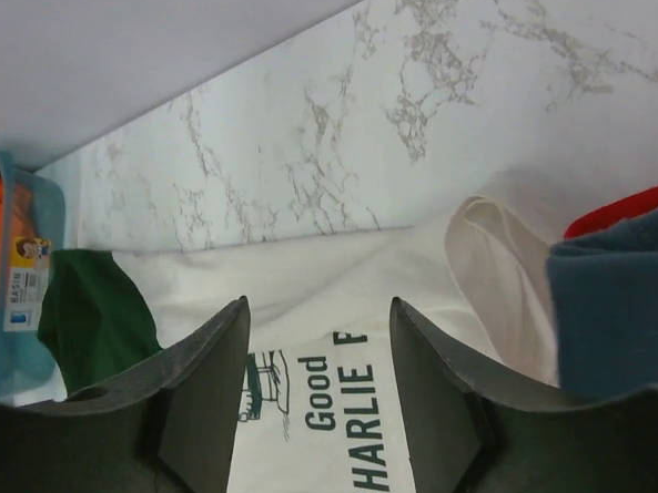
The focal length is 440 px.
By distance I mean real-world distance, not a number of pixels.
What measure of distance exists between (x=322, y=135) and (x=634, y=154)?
21.1 cm

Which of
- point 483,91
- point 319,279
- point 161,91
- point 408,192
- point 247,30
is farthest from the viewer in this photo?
point 161,91

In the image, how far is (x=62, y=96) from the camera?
47.0 centimetres

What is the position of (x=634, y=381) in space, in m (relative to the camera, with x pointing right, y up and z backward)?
(0.084, -0.037, -0.118)

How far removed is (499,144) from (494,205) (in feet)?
0.126

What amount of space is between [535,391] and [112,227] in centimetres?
56.3

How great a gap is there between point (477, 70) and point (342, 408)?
254mm

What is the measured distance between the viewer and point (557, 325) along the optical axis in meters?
0.133

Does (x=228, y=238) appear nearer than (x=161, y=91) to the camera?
Yes

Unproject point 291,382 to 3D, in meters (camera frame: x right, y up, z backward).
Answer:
(-0.031, -0.112, -0.354)

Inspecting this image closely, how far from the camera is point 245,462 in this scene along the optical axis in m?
0.378

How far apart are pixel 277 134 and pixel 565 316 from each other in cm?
30.2

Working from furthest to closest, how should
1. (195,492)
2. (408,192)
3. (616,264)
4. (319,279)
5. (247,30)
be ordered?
(247,30) → (319,279) → (408,192) → (616,264) → (195,492)

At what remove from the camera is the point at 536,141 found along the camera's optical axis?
0.257m

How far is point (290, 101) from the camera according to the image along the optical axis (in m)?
0.376

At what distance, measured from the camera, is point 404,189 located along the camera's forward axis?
30.5cm

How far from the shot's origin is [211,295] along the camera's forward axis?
419mm

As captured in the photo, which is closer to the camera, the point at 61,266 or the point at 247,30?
the point at 247,30

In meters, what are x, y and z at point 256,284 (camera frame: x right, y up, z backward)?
(-0.064, -0.034, -0.384)

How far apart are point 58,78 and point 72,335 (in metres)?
0.302

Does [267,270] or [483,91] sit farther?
[267,270]

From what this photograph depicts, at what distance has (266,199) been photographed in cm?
38.4

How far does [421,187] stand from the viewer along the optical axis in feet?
0.978
